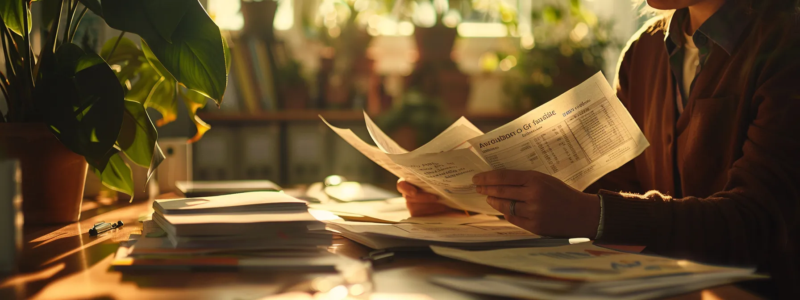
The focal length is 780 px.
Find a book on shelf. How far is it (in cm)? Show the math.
Location: (245, 77)
Edges: (237, 42), (253, 112)
Apparent size = √((253 − 237)² + (112 − 42)²) = 72 px
True size ≈ 21.9 cm
Distance = focal length × true size ÷ apparent size = 780 × 21.9 ÷ 72 = 237.2 cm
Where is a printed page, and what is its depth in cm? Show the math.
Location: (581, 263)
Edges: (430, 246), (752, 270)
Apparent size = √((752 − 430)² + (270 − 246)²) = 323 px
True size ≈ 30.2 cm
Distance = focal length × true size ÷ apparent size = 780 × 30.2 ÷ 323 = 72.9 cm
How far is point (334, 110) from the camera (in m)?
2.508
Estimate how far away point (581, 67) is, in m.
2.469
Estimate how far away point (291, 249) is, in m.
0.780
